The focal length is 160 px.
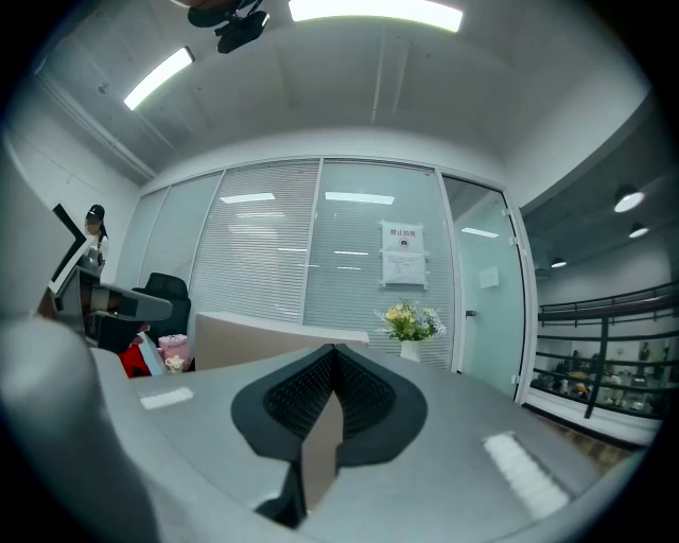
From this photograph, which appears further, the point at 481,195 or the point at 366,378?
the point at 481,195

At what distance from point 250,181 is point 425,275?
1686 millimetres

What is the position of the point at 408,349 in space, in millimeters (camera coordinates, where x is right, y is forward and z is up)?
(236, 471, -273)

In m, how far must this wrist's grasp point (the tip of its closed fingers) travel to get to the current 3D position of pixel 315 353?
0.01

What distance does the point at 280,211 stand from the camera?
1.20 meters

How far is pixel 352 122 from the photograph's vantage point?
139.4 centimetres

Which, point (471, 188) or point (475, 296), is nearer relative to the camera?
point (471, 188)

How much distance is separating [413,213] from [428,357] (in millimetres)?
1043

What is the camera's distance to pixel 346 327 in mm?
995

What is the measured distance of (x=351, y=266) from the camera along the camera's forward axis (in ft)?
3.53

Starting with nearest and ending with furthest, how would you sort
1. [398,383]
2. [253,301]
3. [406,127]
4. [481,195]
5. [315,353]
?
[398,383] < [315,353] < [253,301] < [481,195] < [406,127]

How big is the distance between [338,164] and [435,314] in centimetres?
137.2

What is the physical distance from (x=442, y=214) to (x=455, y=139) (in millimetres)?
1166

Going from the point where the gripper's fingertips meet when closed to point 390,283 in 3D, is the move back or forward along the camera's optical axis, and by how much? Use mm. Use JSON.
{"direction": "forward", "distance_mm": 927}

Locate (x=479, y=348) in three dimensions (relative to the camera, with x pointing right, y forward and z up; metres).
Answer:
(1.589, 1.343, -0.917)

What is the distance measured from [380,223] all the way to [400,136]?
109.4 centimetres

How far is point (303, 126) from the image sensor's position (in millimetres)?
1417

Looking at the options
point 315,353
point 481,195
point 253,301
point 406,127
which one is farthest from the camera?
point 406,127

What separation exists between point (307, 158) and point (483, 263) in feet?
5.83

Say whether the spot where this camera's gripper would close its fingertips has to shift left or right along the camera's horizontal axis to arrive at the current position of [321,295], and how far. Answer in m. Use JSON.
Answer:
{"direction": "left", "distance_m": 0.096}

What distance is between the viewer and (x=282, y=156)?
132.0 centimetres

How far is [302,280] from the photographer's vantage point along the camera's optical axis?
1.06 metres

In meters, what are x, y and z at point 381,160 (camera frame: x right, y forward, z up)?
(0.384, 1.235, 0.934)

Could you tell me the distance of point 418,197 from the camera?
1162 mm

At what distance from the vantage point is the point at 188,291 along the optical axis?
3.606ft

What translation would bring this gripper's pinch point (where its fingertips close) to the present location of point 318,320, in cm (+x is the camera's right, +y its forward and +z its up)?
(-11.6, 90.8, -29.9)

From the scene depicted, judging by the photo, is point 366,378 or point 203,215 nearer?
point 366,378
